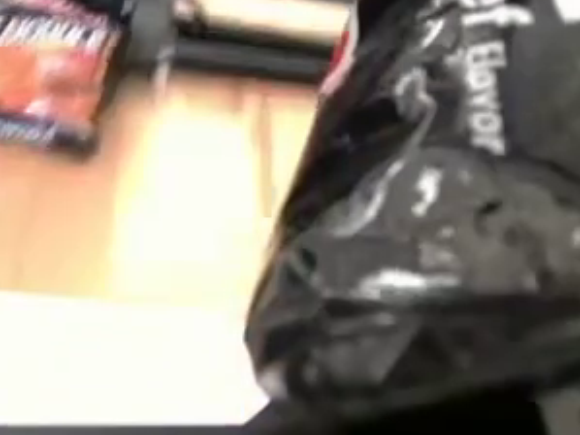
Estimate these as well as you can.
**Assess if the packet seen at (538,117) is at a larger distance from the camera than pixel (144,107).**
No

**What's the camera's distance to pixel (74,80), in cm? Write numbers in words.**
Forty-four centimetres

**Is it pixel (264,156) or pixel (76,288) that's farther from the camera?**
Pixel (264,156)

